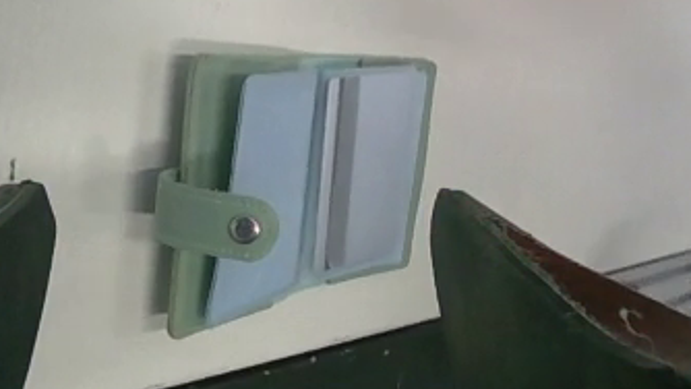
Question: State the distance between the gripper fingertips and the card holder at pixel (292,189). No need to be exact.
Answer: 18 cm

